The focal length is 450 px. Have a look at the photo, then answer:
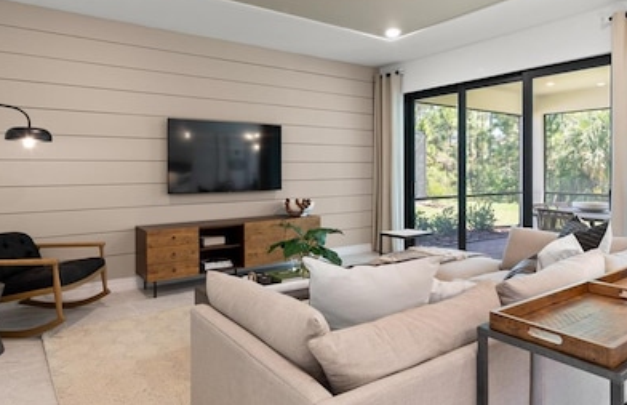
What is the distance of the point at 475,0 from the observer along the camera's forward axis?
3.91m

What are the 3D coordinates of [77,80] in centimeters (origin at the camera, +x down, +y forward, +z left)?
(-114, 409, 220)

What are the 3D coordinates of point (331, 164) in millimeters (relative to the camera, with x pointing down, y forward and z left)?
(-526, 6030, -237)

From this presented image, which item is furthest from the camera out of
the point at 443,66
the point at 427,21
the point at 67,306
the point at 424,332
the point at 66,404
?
the point at 443,66

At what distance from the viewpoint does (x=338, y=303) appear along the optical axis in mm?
1701

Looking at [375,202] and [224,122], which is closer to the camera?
[224,122]

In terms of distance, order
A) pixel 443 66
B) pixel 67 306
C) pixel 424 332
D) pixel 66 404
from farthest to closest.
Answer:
pixel 443 66 → pixel 67 306 → pixel 66 404 → pixel 424 332

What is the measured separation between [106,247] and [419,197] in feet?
13.0

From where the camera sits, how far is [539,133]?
15.7 feet

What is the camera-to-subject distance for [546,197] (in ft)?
15.9

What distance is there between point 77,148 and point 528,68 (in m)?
4.52

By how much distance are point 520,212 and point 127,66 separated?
4.38m

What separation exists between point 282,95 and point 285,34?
858mm

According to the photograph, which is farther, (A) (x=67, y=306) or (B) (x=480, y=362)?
(A) (x=67, y=306)

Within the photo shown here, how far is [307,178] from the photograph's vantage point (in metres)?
5.80

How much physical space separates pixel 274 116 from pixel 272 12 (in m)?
1.51

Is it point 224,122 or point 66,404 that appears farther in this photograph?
point 224,122

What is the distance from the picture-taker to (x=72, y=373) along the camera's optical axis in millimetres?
2717

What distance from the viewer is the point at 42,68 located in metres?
3.92

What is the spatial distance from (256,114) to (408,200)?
8.03 ft

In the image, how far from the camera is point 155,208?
182 inches

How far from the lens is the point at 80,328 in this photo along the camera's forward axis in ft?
11.2

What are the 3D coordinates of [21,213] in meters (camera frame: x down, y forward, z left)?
(0.09, 3.90, 2.57)
